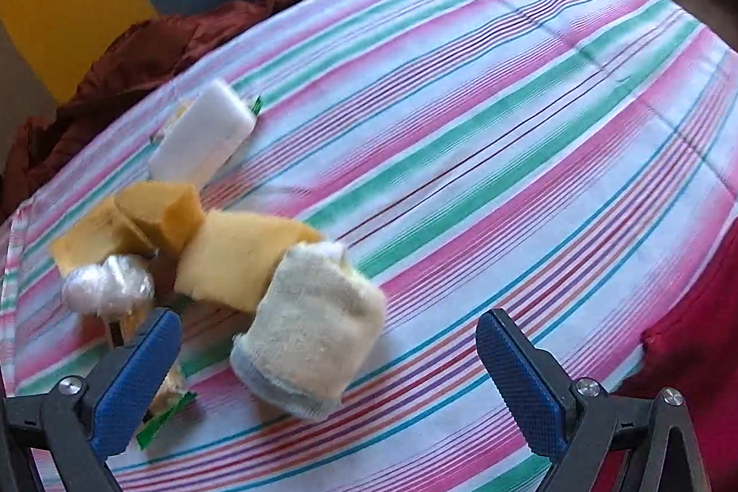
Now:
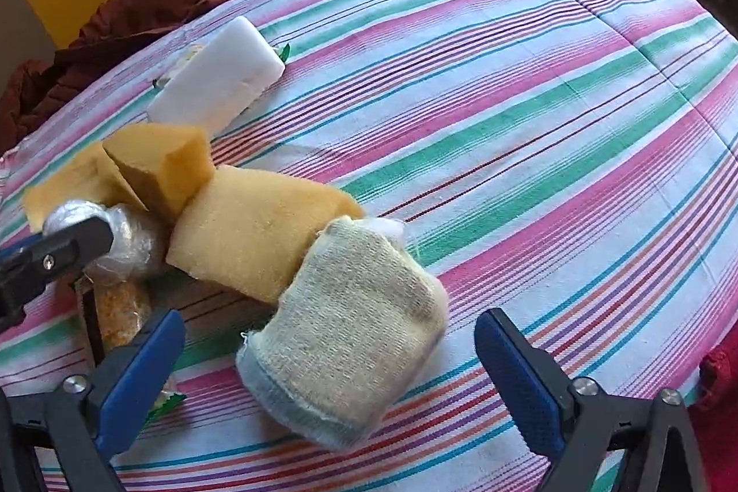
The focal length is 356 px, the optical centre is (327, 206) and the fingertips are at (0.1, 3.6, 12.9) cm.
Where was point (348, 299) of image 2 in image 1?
[301, 302]
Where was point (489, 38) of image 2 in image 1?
[433, 68]
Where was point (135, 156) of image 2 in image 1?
[141, 209]
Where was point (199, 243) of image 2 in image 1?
[197, 273]
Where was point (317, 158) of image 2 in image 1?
[288, 195]
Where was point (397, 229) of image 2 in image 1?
[338, 249]
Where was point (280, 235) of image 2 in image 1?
[256, 261]
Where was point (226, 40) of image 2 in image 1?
[205, 103]
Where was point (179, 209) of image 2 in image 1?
[180, 248]
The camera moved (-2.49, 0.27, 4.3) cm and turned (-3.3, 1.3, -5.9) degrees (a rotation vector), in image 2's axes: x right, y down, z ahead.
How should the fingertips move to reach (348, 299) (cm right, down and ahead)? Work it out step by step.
In image 1: (301, 302)
Lens distortion: small
With the camera's turn undone = (301, 302) rotated by (3.3, -1.3, 5.9) degrees = (285, 277)
Shift in x = 285 - 348 = -63 px
Pixels from centre = 285 - 327 = -42 px
Depth = (focal length * move right - pixels from centre * move ahead) / shift = (356 * (-2.49) - (-42) * 4.3) / (-63) = (-886.44 - (-180.6)) / (-63) = -705.84 / (-63) = 11.2 cm
Right of the camera = (x - centre x) * depth / focal length = (348 - 327) * 11.2 / 356 = 0.7 cm
Down from the camera = (y - centre y) * depth / focal length = (299 - 206) * 11.2 / 356 = 2.9 cm
Offset = (right, down, depth) - fingertips = (0.7, 2.9, 11.2) - (0.1, 3.6, 12.9) = (0.6, -0.7, -1.7) cm
Is that point where the fingertips would close? maybe
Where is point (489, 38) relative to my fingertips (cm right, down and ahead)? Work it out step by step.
In image 1: (433, 68)
Lens distortion: too large to triangulate
Depth by eye ~ 21.0 cm
Right of the camera ~ 11.3 cm
Down from the camera ~ -11.7 cm
Offset = (right, down, depth) - fingertips = (11.3, -11.7, 21.0) - (0.1, 3.6, 12.9) = (11.2, -15.3, 8.1) cm
Is that point where the fingertips would close? no
